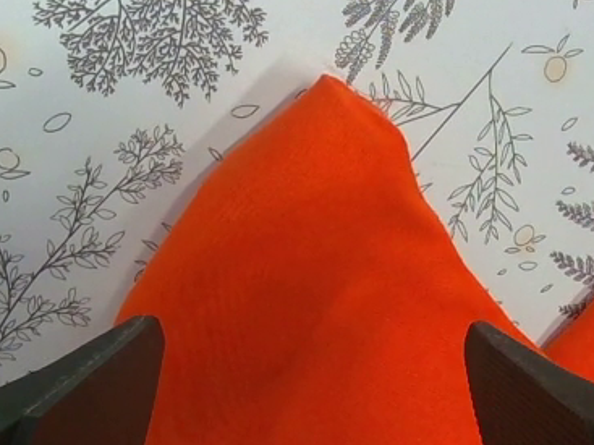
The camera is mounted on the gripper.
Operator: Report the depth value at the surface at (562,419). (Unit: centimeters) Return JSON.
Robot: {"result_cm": 8.8}
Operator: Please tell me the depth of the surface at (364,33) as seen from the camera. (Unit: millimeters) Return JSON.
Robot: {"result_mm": 191}
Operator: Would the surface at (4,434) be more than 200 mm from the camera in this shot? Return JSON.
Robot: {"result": false}
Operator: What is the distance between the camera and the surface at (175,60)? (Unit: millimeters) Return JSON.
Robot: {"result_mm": 179}
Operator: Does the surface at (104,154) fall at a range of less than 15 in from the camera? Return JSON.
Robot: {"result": true}
